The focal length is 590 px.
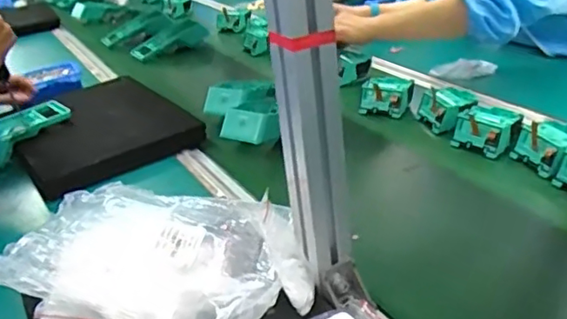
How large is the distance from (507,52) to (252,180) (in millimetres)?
551

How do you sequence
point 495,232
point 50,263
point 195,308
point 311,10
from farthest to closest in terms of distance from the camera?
1. point 495,232
2. point 50,263
3. point 195,308
4. point 311,10

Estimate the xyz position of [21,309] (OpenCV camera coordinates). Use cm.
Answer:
(-25.6, 14.6, 58.5)

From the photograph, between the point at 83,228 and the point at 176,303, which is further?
the point at 83,228

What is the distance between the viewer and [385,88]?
93.6cm

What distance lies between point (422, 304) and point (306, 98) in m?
0.348

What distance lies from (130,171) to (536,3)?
675 mm

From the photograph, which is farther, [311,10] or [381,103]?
[381,103]

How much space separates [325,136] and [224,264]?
0.547 ft

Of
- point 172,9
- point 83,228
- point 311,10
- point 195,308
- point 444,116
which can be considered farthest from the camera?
point 172,9

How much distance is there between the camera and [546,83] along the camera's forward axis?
3.380ft

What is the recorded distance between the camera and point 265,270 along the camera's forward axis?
582mm

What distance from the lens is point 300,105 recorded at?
1.590 feet

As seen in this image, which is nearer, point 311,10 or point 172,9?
point 311,10

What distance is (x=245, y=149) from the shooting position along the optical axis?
3.130ft

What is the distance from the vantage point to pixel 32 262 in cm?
55.1

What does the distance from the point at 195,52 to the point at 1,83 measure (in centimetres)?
52.6

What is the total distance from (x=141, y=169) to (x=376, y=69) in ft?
1.505

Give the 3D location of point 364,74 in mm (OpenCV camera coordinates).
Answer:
(148, -154, 1065)

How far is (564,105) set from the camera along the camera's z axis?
99.3 cm

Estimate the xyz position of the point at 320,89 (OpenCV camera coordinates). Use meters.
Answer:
(0.031, -0.057, 0.484)

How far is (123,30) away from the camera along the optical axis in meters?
1.557

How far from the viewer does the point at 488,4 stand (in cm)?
91.6
